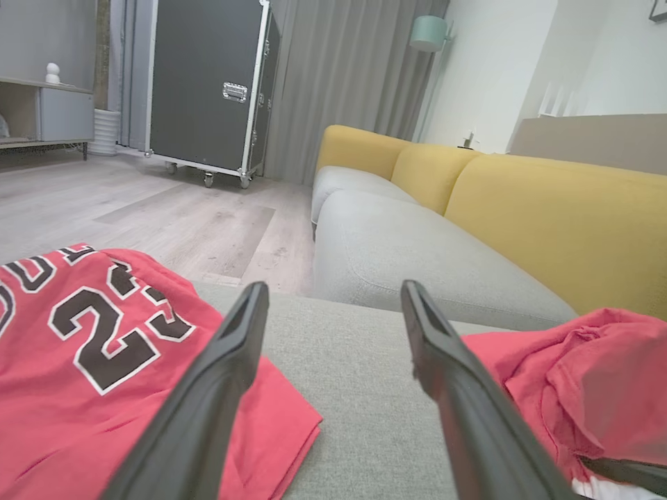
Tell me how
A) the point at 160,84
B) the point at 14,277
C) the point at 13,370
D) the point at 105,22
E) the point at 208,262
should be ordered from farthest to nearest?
the point at 105,22 > the point at 160,84 > the point at 208,262 > the point at 14,277 > the point at 13,370

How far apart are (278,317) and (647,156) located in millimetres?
1318

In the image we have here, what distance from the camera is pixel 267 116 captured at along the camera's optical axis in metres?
3.115

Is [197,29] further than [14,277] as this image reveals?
Yes

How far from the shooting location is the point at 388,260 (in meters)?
0.735

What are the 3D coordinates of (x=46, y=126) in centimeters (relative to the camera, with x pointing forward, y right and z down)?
(201.2, -173.2, -74.9)

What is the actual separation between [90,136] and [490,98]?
2.743 metres

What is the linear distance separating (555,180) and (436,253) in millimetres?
514

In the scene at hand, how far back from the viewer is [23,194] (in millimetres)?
1584

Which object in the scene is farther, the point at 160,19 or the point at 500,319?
the point at 160,19

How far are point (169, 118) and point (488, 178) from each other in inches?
83.59

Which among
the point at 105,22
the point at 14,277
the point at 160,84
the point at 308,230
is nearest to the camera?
the point at 14,277

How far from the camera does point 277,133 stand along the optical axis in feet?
11.517

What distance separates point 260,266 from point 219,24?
1775mm

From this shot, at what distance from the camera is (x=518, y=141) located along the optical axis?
5.827 ft

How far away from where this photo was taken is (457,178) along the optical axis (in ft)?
5.565

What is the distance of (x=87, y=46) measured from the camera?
2.703 m

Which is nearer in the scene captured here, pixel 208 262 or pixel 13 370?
pixel 13 370

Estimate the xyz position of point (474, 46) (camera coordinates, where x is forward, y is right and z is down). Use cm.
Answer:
(251.3, 103.7, -149.7)

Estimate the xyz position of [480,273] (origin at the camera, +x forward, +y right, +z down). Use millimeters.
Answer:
(771, 335, 53)

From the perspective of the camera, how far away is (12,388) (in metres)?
0.193

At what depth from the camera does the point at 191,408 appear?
0.063 meters

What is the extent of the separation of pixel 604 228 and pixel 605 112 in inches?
45.69
